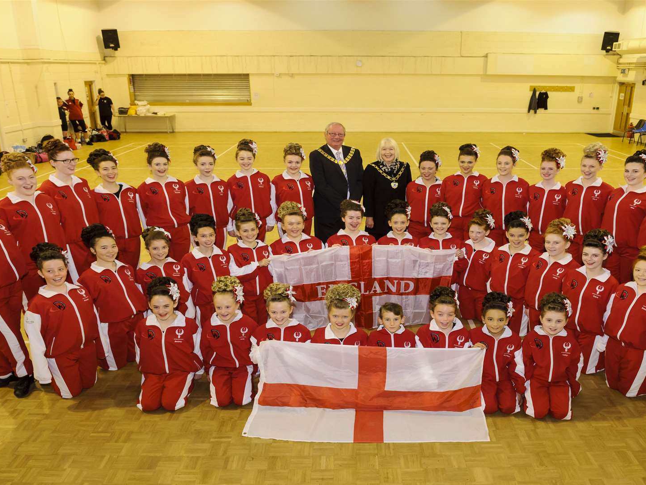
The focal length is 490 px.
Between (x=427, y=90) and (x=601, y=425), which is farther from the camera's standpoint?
(x=427, y=90)

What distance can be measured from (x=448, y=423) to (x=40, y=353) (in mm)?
4017

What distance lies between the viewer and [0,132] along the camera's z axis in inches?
709

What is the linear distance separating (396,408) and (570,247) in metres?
3.55

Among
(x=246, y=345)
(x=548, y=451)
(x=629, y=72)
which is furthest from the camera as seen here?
(x=629, y=72)

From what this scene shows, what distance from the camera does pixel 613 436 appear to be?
14.1ft

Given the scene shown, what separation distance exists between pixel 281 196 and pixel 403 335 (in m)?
3.03

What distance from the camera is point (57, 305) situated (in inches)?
197

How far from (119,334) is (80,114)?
748 inches

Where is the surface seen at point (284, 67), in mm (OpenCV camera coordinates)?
(-1893, -8722, 24543)

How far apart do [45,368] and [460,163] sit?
221 inches

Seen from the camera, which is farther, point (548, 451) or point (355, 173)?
point (355, 173)

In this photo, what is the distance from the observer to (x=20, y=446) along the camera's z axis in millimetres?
4585

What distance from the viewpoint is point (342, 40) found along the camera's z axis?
2395 centimetres

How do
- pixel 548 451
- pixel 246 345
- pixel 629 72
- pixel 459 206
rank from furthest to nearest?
pixel 629 72 > pixel 459 206 > pixel 246 345 > pixel 548 451

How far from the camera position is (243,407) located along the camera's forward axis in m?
4.99

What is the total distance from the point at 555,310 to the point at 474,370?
3.12 ft

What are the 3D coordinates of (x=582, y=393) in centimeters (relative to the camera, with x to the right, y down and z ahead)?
(275, 159, 497)

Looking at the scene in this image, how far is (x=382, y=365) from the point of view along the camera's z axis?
4.59 m

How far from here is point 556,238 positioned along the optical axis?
5.19 meters

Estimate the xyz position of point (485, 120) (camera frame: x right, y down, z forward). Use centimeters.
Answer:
(849, -637, 2493)

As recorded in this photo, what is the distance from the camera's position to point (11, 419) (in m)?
4.97

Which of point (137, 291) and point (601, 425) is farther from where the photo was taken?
point (137, 291)
